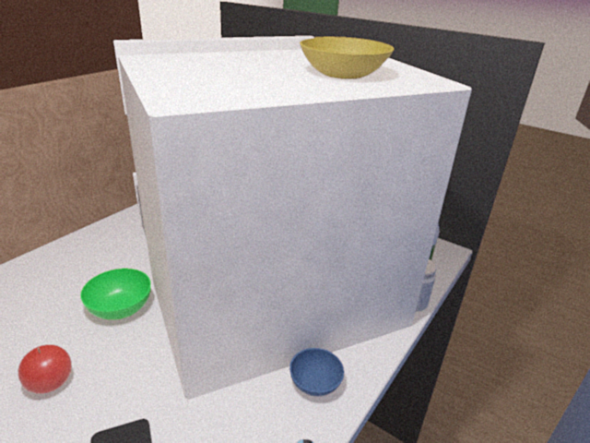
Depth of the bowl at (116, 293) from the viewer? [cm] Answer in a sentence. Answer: The photo places the bowl at (116, 293) at a depth of 85.2 centimeters.
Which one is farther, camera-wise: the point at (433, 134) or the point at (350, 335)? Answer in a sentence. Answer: Between the point at (433, 134) and the point at (350, 335), the one lying at greater depth is the point at (350, 335).
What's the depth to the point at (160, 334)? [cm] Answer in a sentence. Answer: As far as I can tell, the point at (160, 334) is 77.6 centimeters from the camera.
